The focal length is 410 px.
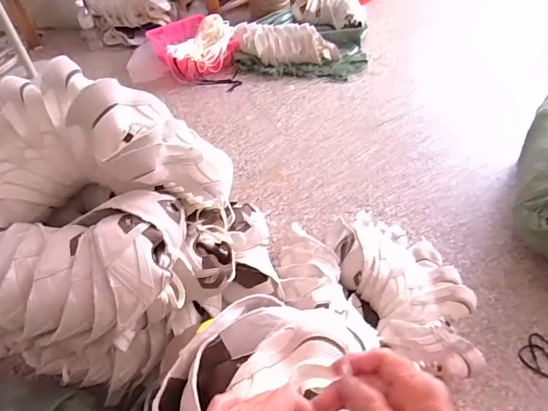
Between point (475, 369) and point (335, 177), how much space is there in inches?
26.36

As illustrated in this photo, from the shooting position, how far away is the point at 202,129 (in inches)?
58.75

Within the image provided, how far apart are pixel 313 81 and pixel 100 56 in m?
1.057

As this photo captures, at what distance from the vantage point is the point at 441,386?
29.2cm

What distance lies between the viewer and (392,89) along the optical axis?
62.11 inches

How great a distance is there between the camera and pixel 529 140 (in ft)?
3.653

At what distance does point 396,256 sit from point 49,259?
698mm

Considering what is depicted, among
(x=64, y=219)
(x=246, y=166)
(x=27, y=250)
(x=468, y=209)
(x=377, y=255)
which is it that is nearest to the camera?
(x=27, y=250)

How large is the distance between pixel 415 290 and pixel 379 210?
353mm

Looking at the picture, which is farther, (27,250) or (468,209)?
(468,209)

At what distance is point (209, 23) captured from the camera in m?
1.785

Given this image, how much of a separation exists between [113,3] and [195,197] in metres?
1.560

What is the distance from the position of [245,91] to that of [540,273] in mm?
1153

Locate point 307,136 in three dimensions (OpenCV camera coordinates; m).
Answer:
(0.115, -0.239, 1.430)

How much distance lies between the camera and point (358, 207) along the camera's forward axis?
1.198 m

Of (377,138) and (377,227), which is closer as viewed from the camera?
(377,227)

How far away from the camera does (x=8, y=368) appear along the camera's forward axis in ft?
3.007

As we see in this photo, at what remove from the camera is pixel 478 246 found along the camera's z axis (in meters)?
1.091

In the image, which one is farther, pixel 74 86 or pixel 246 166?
pixel 246 166

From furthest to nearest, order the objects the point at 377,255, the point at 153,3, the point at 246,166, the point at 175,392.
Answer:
the point at 153,3 > the point at 246,166 > the point at 377,255 > the point at 175,392

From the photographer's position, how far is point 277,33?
5.503 ft

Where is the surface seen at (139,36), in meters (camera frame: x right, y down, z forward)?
(-0.611, -0.769, 1.877)

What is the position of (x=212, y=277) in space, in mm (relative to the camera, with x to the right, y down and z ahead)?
(-94, 111, 639)
